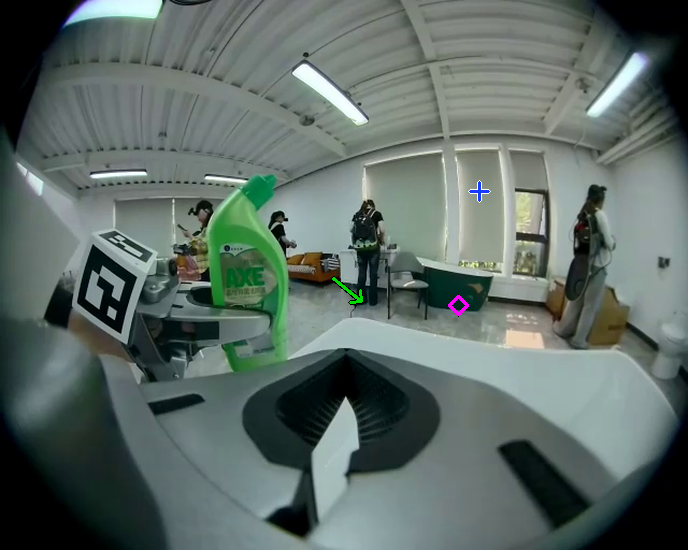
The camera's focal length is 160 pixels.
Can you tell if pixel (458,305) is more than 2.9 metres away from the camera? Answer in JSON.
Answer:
{"value": false}
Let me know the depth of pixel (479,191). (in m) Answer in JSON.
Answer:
{"value_m": 2.02}
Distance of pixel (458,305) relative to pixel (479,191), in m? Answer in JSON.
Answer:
{"value_m": 1.86}
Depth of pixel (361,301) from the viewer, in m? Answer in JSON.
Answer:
{"value_m": 2.36}
